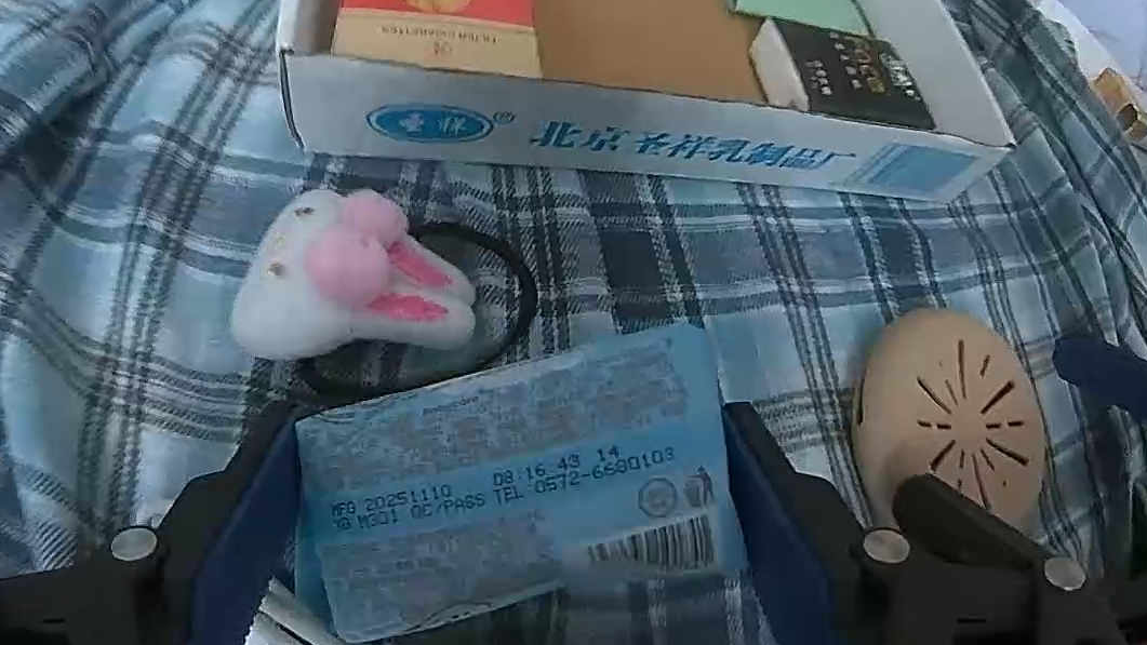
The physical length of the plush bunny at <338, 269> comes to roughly 0.045 meters.
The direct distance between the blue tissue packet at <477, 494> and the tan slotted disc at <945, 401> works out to 0.146 meters.
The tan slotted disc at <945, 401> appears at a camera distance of 0.160 meters.
